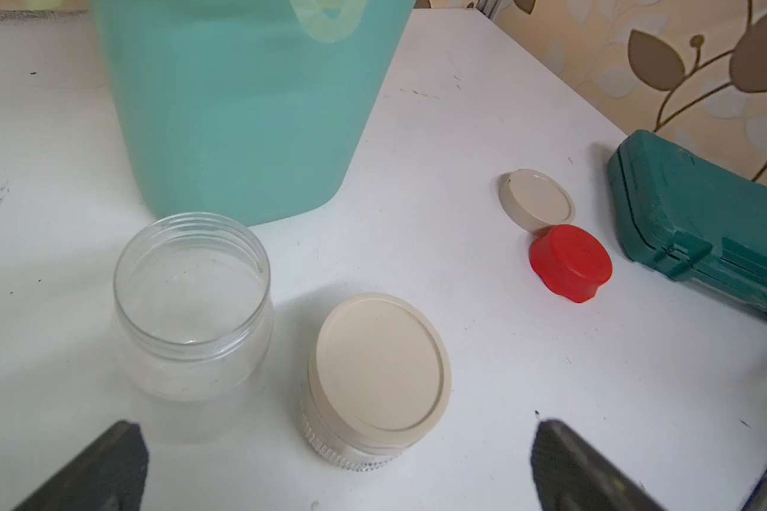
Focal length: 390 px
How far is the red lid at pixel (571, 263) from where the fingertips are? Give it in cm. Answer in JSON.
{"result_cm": 34.8}
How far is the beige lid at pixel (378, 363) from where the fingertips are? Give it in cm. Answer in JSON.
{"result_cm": 12.8}
